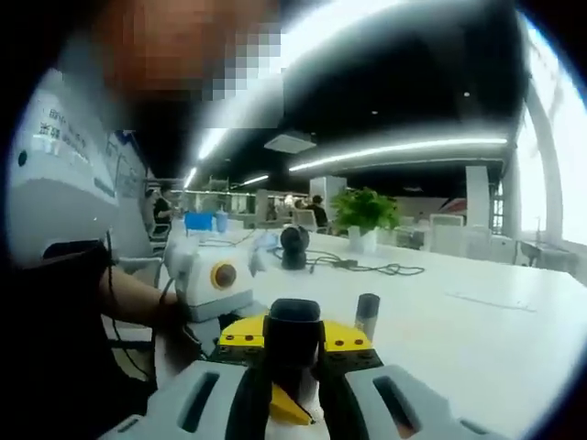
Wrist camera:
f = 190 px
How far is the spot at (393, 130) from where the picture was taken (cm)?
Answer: ~302.2 cm
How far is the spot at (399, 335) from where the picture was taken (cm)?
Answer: ~25.2 cm
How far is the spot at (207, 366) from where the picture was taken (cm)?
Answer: ~5.2 cm
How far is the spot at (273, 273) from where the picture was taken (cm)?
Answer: ~56.3 cm
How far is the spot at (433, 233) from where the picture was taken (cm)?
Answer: ~118.0 cm
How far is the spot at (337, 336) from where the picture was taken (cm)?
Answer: ~8.0 cm
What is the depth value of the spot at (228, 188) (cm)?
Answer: ~525.3 cm
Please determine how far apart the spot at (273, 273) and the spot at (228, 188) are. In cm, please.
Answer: ~525.9 cm
